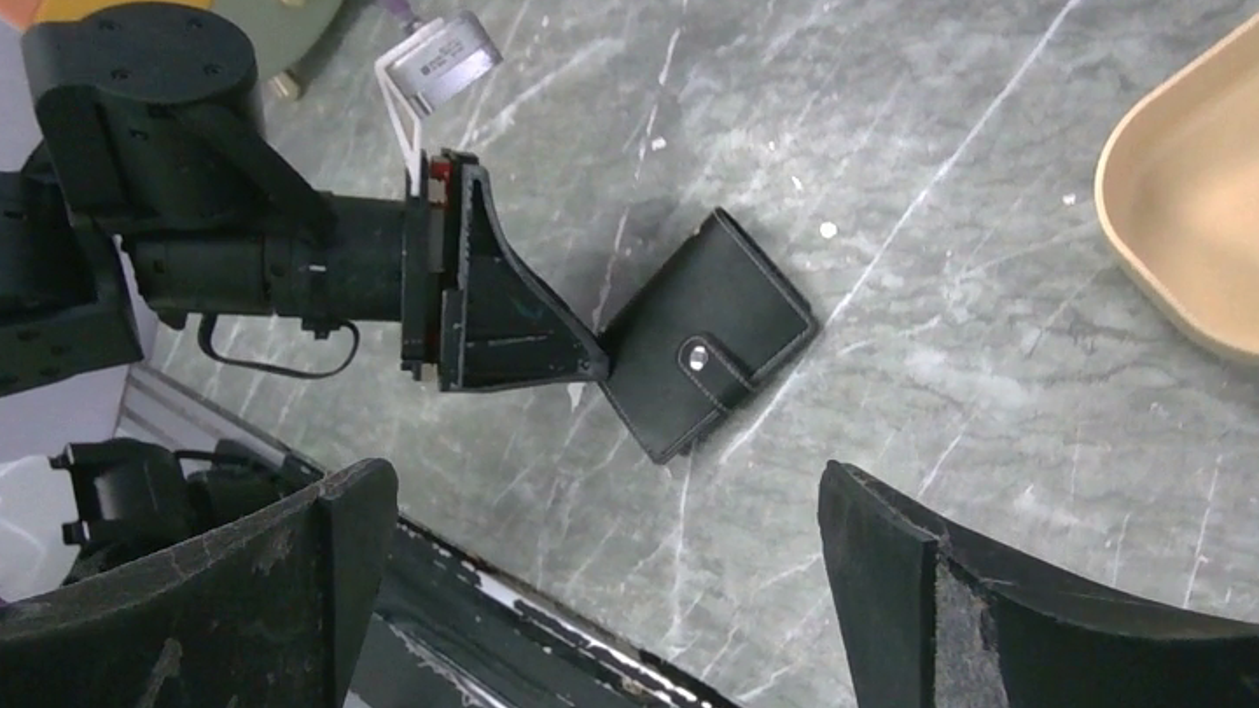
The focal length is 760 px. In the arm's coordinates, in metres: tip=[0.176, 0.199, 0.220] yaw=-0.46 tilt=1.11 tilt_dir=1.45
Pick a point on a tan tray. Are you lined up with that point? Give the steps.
Tan tray: at (1230, 159)
Spot straight below the gripper: (899, 485)
Offset right in the image ~ 0.123 m
Offset up in the image ~ 0.115 m
Image right, in the arm's axes = (cos(yaw), sin(yaw)) = (cos(-0.46), sin(-0.46)) = (0.896, -0.444)
Image up, in the arm's axes = (-sin(yaw), cos(yaw)) = (0.444, 0.896)
Move = offset right * image right + offset up * image up = 0.123 * (0.896, -0.444) + 0.115 * (0.444, 0.896) = (0.161, 0.048) m
Target = tip + move = (0.176, 0.199) + (0.161, 0.048) = (0.337, 0.247) m
Length of the move = sqrt(0.161**2 + 0.048**2) = 0.168 m
Lined up (within 0.02 m)? 0.168 >= 0.02, so no
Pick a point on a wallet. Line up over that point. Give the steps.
Wallet: at (716, 324)
Spot straight below the gripper: (899, 485)
Offset right in the image ~ -0.080 m
Offset up in the image ~ 0.078 m
Image right, in the arm's axes = (cos(yaw), sin(yaw)) = (cos(-0.46), sin(-0.46)) = (0.896, -0.444)
Image up, in the arm's axes = (-sin(yaw), cos(yaw)) = (0.444, 0.896)
Move = offset right * image right + offset up * image up = -0.080 * (0.896, -0.444) + 0.078 * (0.444, 0.896) = (-0.037, 0.105) m
Target = tip + move = (0.176, 0.199) + (-0.037, 0.105) = (0.139, 0.304) m
Length of the move = sqrt((-0.037)**2 + 0.105**2) = 0.111 m
Lined up to begin with (within 0.02 m)? 0.111 >= 0.02, so no
